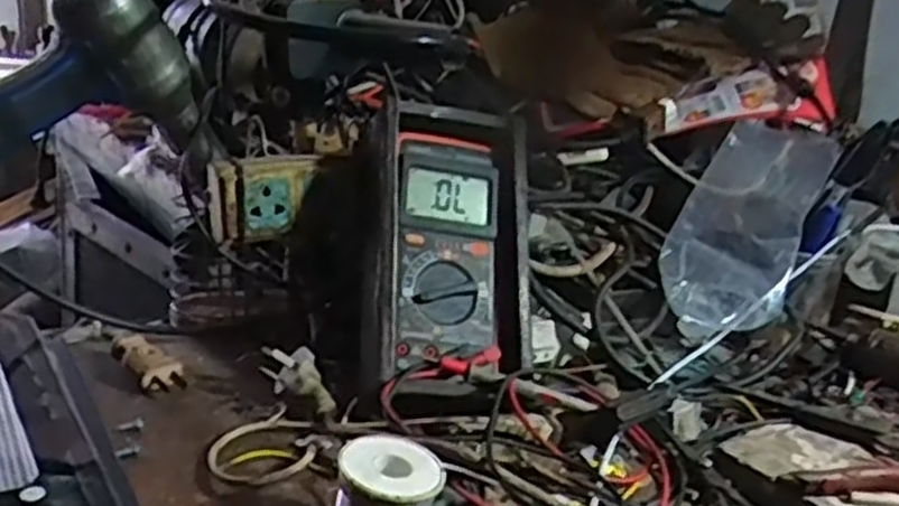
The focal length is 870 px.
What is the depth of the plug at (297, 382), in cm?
55.4
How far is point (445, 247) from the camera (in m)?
0.556
